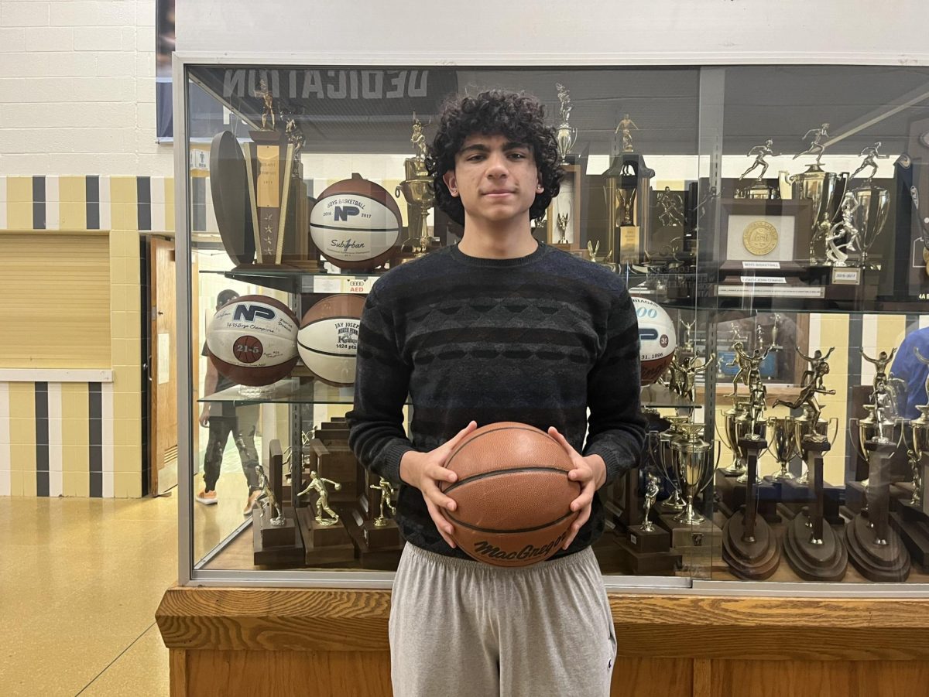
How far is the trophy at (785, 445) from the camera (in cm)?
203.3
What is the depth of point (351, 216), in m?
1.889
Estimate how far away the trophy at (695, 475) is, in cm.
190.9
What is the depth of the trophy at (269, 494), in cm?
200.4
